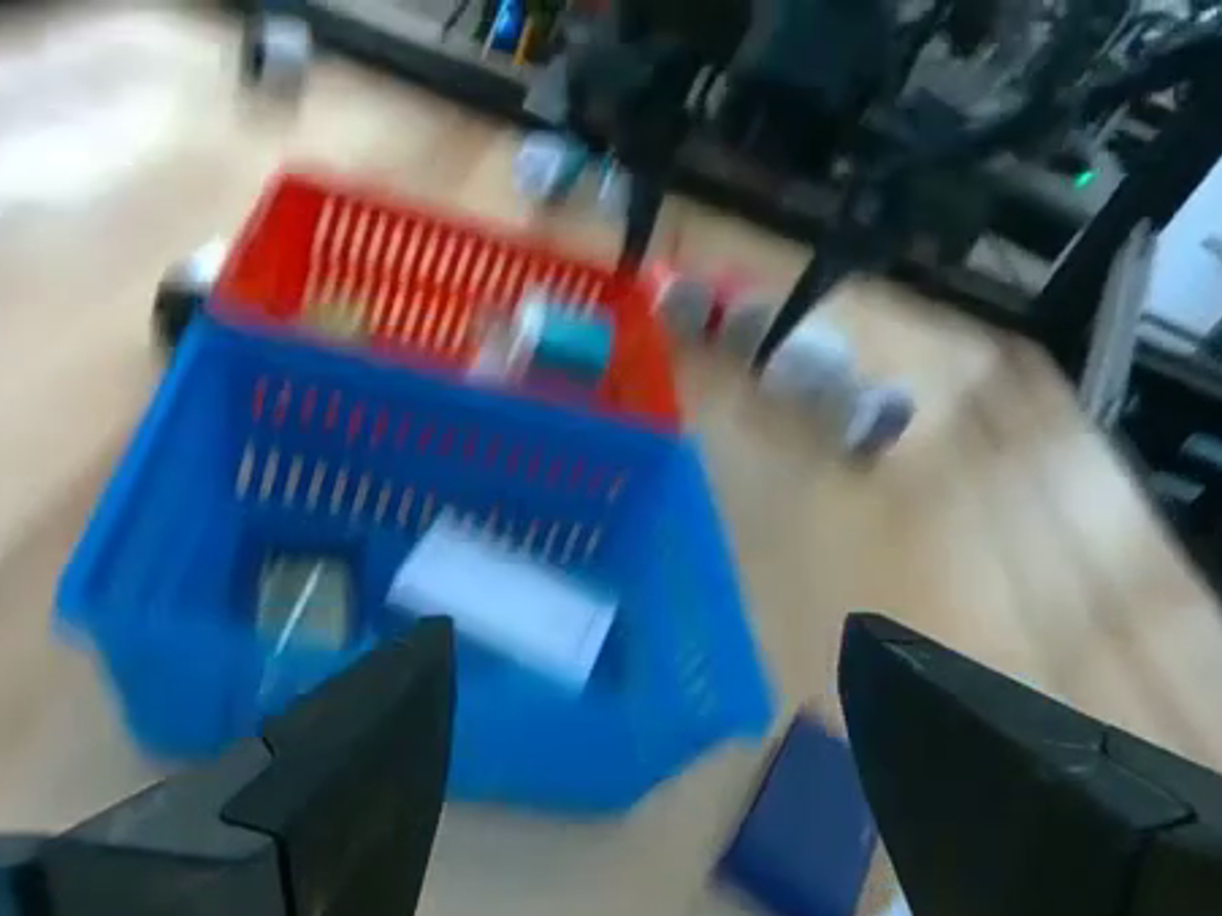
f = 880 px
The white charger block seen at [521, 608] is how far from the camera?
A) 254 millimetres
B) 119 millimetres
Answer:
A) 254 millimetres
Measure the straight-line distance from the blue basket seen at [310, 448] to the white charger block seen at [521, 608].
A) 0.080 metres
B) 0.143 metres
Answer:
A) 0.080 metres
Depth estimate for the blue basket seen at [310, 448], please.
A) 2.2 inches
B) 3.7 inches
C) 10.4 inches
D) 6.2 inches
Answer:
C) 10.4 inches
